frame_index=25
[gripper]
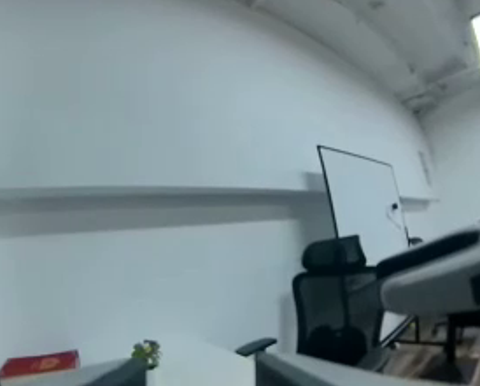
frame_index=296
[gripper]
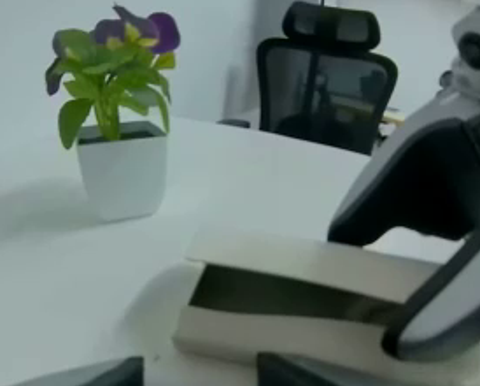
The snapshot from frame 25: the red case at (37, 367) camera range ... 57.8 centimeters
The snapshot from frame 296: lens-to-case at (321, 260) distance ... 12.0 centimeters
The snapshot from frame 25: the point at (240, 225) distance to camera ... 141.3 centimeters
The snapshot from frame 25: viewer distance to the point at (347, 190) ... 162.1 centimeters
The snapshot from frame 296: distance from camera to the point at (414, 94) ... 321.9 centimeters
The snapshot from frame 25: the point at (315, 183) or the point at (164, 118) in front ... the point at (164, 118)
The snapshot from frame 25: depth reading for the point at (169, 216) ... 117.2 centimeters
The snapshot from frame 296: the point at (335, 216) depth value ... 15.2 centimeters
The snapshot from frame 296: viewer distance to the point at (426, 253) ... 21.4 centimeters
